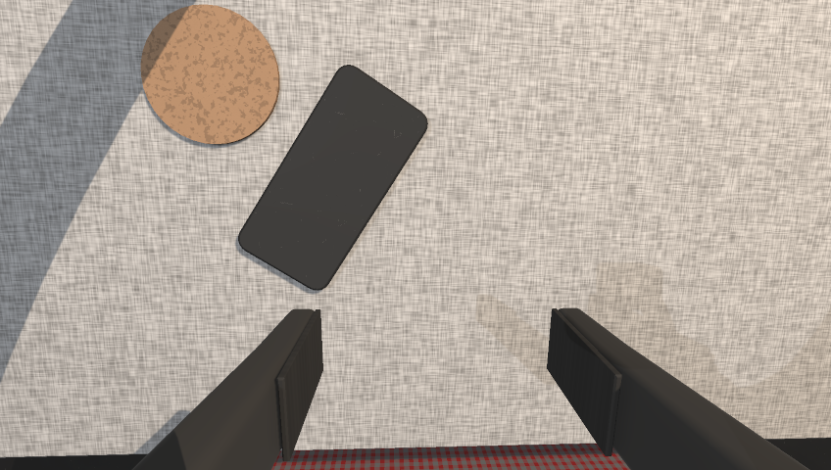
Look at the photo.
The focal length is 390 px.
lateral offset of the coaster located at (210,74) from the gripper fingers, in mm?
143 millimetres to the left

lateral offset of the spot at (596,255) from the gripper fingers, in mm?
144 millimetres to the right

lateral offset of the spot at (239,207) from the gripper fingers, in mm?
131 millimetres to the left

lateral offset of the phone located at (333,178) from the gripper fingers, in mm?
60 millimetres to the left

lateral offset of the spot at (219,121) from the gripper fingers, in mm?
139 millimetres to the left

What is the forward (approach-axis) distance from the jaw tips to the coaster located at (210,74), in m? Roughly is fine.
0.18 metres

